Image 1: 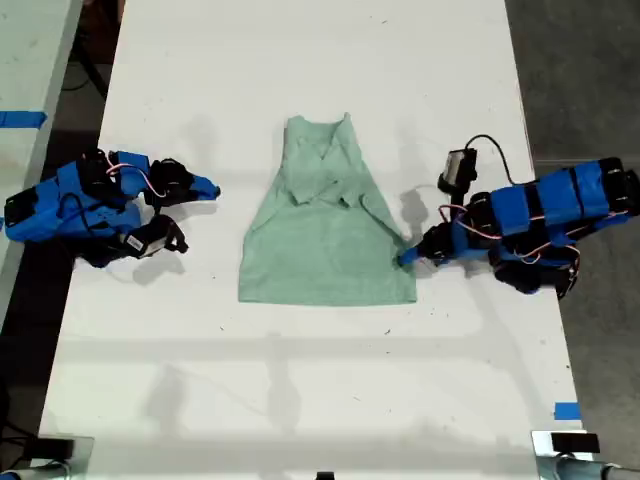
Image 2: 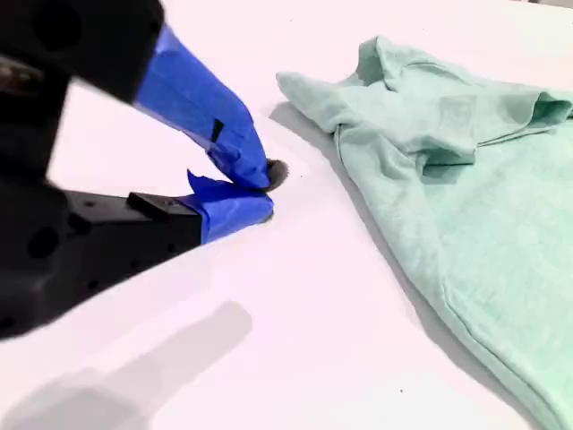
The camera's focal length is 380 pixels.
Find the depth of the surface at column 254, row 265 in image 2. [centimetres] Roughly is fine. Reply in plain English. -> It's 18 centimeters away.
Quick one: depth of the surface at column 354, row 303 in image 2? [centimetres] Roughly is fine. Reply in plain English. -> Maybe 16 centimeters.
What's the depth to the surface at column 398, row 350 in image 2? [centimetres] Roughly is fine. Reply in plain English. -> Estimated at 15 centimeters.
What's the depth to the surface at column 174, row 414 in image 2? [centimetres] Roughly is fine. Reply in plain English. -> Looks like 13 centimeters.
